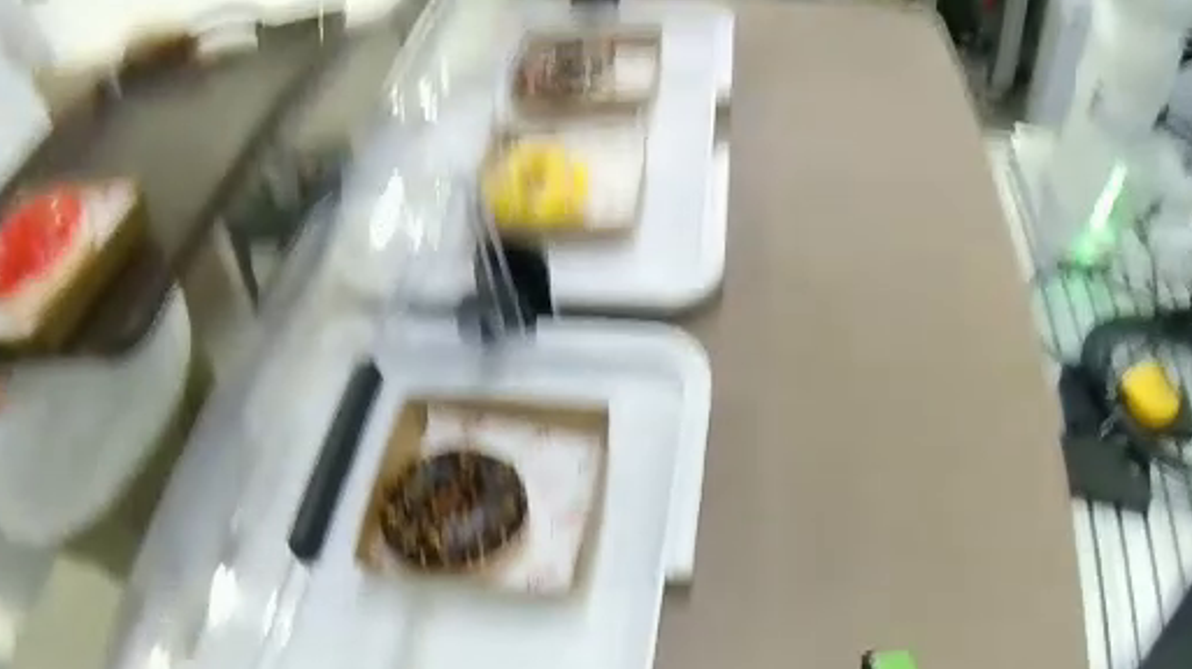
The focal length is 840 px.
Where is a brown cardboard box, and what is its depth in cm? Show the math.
Location: (551, 574)
Edge pixels: (378, 474), (601, 506)
Span in pixels = √((601 - 378)² + (506 - 474)²) = 225 px
Physical span ≈ 14.5 cm
Depth = focal length · physical span / span in pixels = 840 · 14.5 / 225 = 54.1 cm
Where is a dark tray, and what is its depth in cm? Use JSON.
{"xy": [187, 128], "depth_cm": 49.8}
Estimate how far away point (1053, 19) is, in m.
1.858
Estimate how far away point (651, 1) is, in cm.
93.1
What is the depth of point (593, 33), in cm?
82.2
